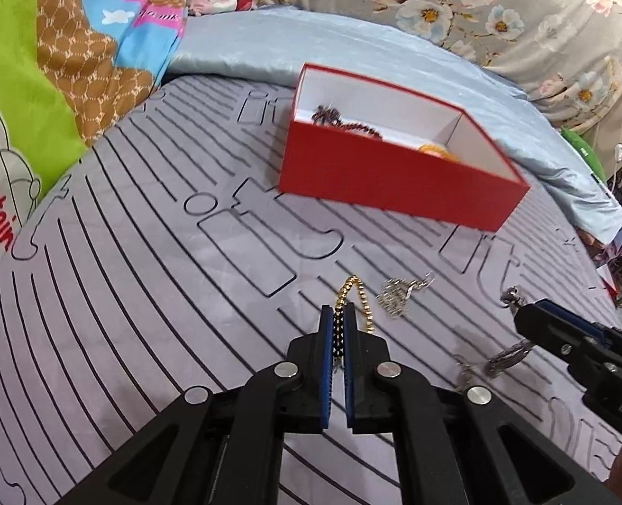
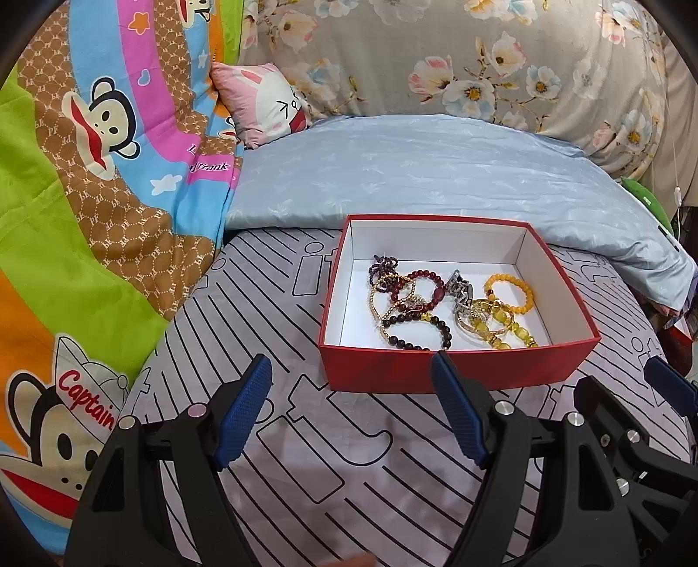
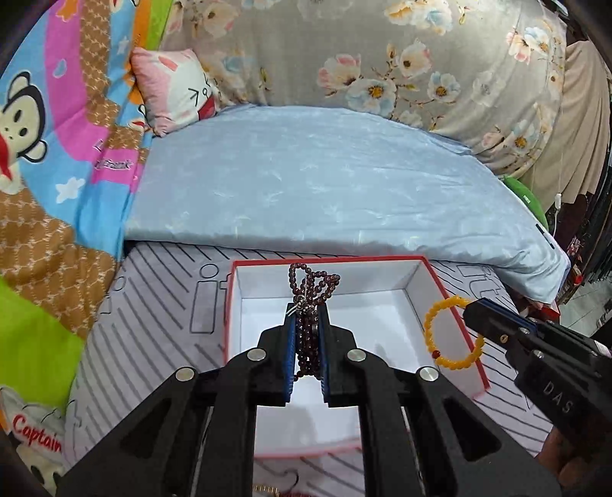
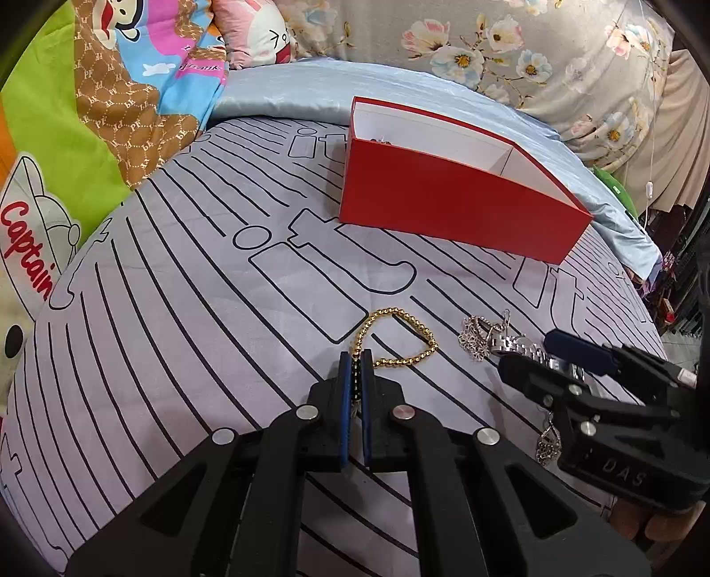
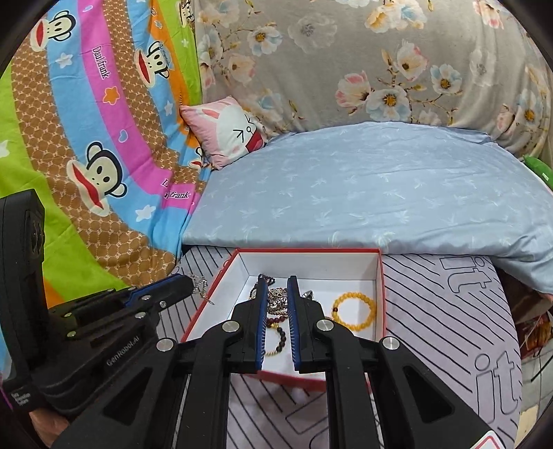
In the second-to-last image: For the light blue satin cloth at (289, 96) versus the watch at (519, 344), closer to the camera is the watch.
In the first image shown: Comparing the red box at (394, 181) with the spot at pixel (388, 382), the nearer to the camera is the spot at pixel (388, 382).
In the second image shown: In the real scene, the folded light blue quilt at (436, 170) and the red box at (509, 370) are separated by 43.4 centimetres, point to point.
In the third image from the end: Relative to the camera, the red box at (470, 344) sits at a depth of 17.9 centimetres.
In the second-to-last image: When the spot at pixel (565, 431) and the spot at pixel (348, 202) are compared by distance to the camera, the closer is the spot at pixel (565, 431).
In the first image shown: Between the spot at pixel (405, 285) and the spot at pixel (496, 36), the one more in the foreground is the spot at pixel (405, 285).
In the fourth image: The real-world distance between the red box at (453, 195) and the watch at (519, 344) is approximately 11.0 centimetres.
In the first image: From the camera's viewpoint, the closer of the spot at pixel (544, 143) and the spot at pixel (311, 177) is the spot at pixel (311, 177).
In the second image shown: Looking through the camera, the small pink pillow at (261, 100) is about 68.4 centimetres away.
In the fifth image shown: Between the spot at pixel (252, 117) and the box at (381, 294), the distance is 107.2 centimetres.
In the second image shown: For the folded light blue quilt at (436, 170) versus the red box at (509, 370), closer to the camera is the red box.
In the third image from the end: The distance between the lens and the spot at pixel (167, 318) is 23.3 centimetres.
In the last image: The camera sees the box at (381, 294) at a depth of 22.1 centimetres.
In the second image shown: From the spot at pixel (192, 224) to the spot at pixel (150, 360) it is 23.3 centimetres.
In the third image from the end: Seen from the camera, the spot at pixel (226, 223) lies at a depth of 31.5 centimetres.
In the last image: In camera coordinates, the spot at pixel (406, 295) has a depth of 26.1 centimetres.
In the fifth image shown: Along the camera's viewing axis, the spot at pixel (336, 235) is 36.1 centimetres out.
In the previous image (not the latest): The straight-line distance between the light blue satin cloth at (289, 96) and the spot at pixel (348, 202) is 29.0 centimetres.
